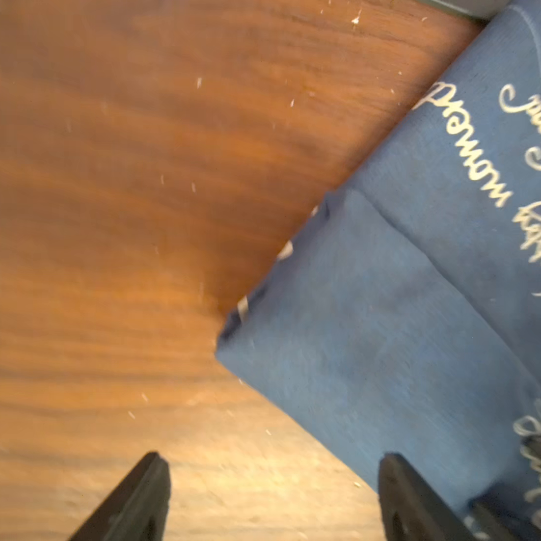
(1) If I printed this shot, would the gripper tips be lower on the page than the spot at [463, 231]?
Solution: yes
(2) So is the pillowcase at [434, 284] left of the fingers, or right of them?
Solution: right
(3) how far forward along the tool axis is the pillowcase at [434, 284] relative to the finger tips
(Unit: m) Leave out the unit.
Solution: 0.088
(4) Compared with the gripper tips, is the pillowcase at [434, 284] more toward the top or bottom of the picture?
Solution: top
